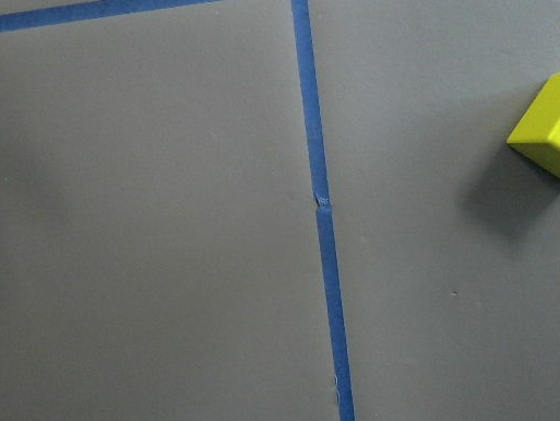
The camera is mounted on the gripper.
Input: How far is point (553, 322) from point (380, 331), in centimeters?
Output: 11.2cm
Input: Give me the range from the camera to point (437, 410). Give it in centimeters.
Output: 33.9cm
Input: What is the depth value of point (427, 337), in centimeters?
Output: 33.3cm
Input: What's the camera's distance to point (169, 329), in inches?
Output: 12.9in
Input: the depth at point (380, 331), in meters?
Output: 0.331m
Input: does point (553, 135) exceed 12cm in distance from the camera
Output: Yes
